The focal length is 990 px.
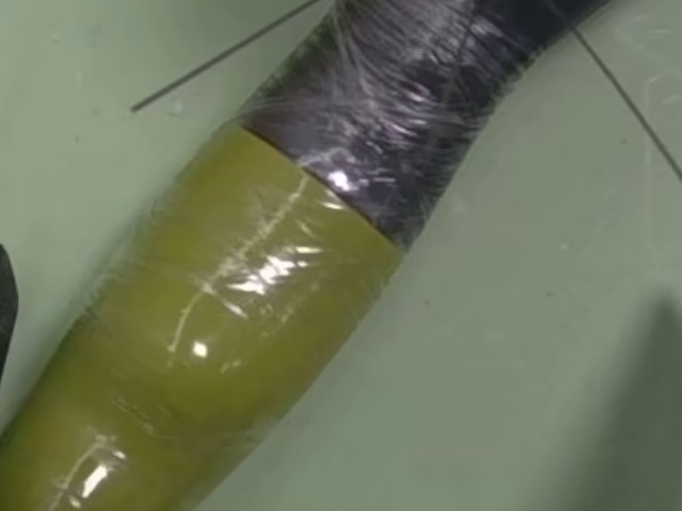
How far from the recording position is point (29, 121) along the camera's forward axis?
140 millimetres

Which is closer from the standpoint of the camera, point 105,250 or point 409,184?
point 409,184

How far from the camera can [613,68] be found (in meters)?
0.146

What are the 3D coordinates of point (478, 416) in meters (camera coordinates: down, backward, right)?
(0.023, -0.138, 0.019)

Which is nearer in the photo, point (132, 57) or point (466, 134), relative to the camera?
point (466, 134)

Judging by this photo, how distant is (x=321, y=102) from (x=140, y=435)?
44 millimetres

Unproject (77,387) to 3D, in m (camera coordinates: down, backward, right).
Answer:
(0.015, -0.112, -0.030)

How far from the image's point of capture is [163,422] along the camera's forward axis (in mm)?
111

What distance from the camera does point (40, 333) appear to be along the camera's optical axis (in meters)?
0.136

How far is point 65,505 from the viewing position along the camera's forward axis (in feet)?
0.359

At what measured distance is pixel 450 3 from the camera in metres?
0.116

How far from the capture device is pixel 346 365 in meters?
0.138

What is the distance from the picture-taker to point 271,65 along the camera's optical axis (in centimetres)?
14.3

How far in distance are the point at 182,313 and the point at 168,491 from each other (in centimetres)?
2.1

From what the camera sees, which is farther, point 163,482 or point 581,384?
point 581,384

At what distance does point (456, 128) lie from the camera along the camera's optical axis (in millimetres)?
119

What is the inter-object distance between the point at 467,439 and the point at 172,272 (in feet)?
0.166

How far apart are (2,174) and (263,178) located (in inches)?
1.81

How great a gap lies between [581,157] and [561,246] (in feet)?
0.043

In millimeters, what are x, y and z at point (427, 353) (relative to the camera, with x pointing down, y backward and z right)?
(14, -139, 12)
